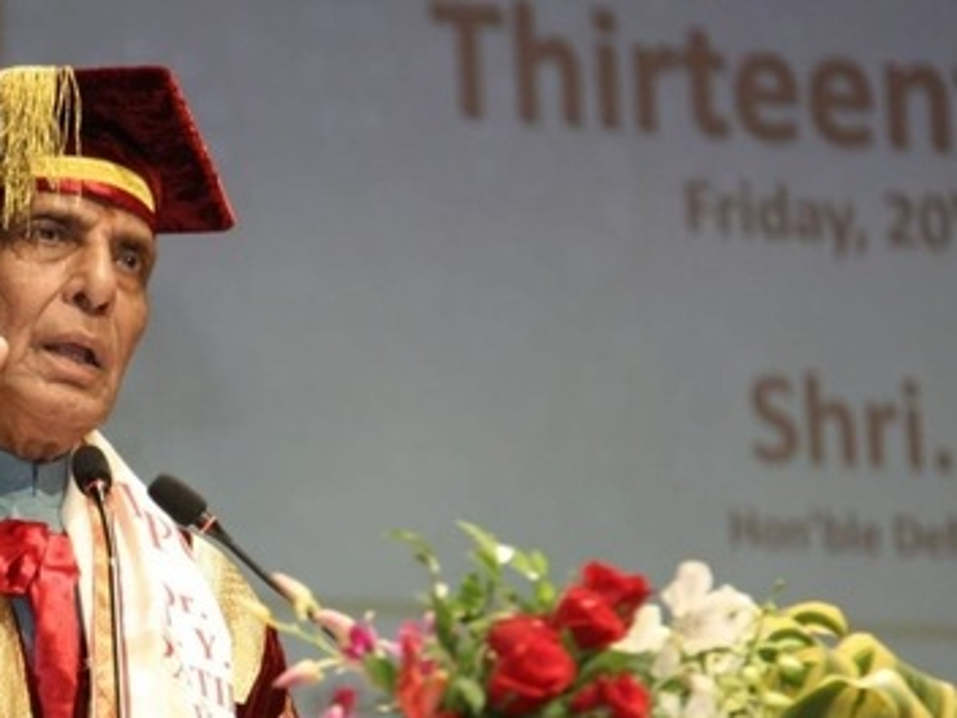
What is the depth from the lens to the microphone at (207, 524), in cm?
659.6
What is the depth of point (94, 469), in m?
6.86
